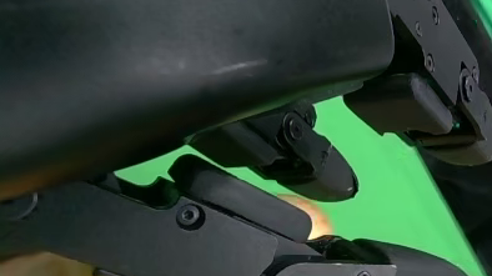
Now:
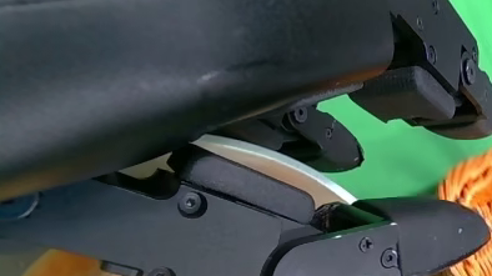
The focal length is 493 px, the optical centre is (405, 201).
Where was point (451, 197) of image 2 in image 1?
out of view
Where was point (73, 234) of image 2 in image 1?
on the gripper
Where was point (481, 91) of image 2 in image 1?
moved
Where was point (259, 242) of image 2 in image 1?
moved
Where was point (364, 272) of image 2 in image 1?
moved
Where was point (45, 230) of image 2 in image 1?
on the gripper
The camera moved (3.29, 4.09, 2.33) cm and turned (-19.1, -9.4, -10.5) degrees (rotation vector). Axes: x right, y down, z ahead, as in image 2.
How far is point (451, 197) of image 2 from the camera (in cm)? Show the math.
Match in image 1: out of view, so can't triangulate
Estimated depth ~ 23.2 cm
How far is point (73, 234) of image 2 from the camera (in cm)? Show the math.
Match in image 1: it moves with the camera, so can't triangulate
Estimated depth ~ 7.9 cm
